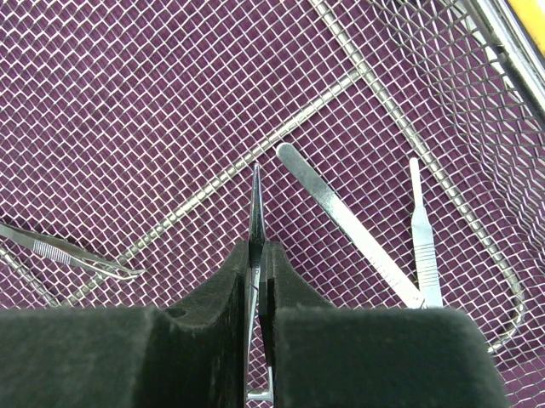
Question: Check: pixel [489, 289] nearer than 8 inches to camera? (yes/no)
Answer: yes

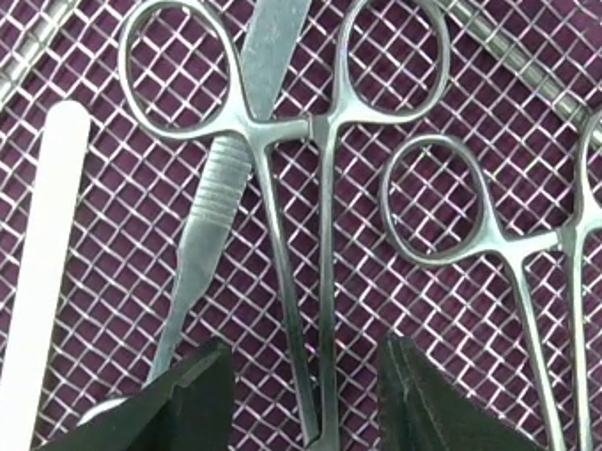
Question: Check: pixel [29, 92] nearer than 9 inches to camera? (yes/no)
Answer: yes

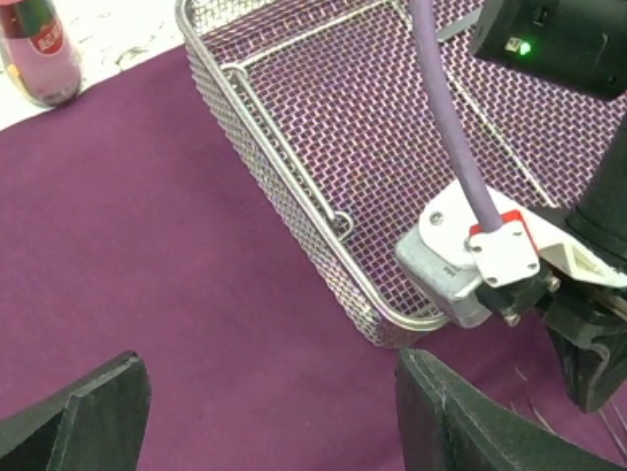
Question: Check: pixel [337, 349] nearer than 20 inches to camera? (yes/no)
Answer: yes

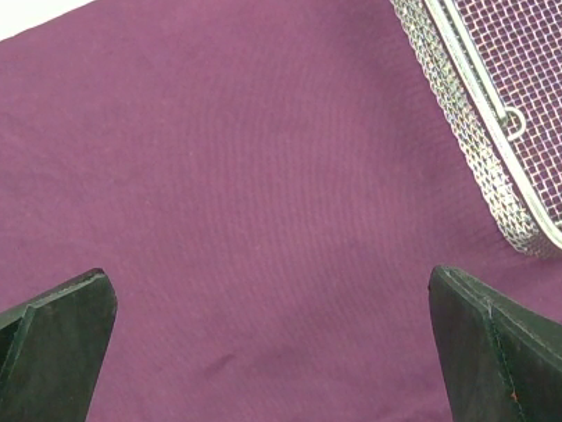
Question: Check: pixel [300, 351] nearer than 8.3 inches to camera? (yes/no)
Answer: no

